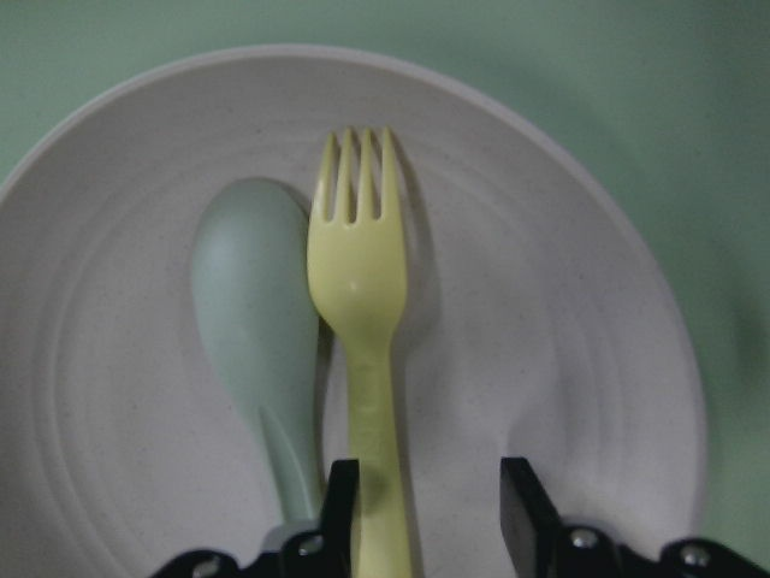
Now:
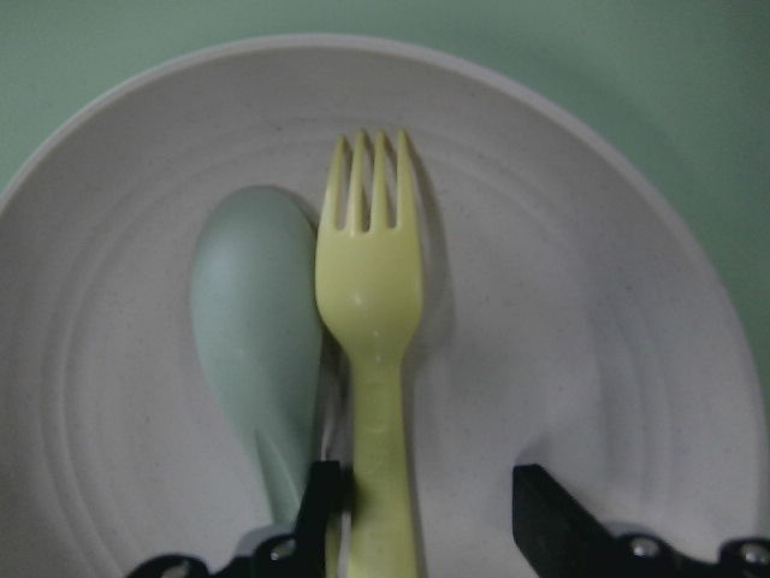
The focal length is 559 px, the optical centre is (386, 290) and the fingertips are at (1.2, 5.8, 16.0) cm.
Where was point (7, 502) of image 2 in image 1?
out of view
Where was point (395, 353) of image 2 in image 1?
[383, 337]
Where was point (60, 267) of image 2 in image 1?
[49, 264]
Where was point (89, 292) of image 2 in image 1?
[78, 286]
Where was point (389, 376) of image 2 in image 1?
[378, 358]
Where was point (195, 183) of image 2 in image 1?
[182, 181]
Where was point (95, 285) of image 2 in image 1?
[84, 280]
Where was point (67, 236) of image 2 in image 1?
[56, 234]
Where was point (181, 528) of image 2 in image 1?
[169, 510]
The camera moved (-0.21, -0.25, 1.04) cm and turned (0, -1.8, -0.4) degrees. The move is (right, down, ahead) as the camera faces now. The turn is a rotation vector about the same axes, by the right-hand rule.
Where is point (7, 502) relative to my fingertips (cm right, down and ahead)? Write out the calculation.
Match in image 1: out of view, so can't triangulate
Estimated depth ≈ 15.9 cm
Right of the camera = (x − centre x) × depth / focal length = (7 − 386) × 15.9 / 559 = -10.8 cm
Down from the camera = (y − centre y) × depth / focal length = (502 − 290) × 15.9 / 559 = 6.0 cm
Offset = (right, down, depth) − fingertips = (-10.8, 6.0, 15.9) − (1.2, 5.8, 16.0) = (-12.0, 0.2, -0.1) cm
Would closing now pinch that exact spot? no
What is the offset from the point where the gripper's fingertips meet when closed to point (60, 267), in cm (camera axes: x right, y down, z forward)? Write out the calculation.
Match in image 1: (49, 264)
Lens distortion: small, but the parallax is too slight for a reliable depth
Estimated depth ≈ 15.0 cm
Right of the camera = (x − centre x) × depth / focal length = (60 − 386) × 15.0 / 559 = -8.7 cm
Down from the camera = (y − centre y) × depth / focal length = (267 − 290) × 15.0 / 559 = -0.6 cm
Offset = (right, down, depth) − fingertips = (-8.7, -0.6, 15.0) − (1.2, 5.8, 16.0) = (-9.9, -6.4, -1.0) cm
Would closing now pinch that exact spot? no
